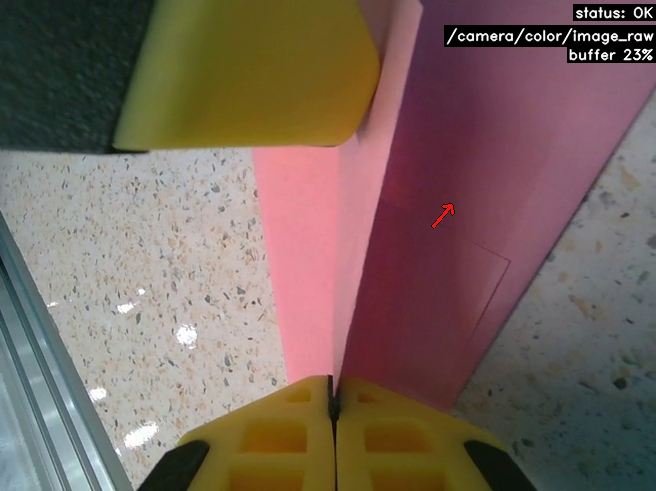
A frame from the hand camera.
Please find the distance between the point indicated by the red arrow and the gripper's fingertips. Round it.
about 5 centimetres

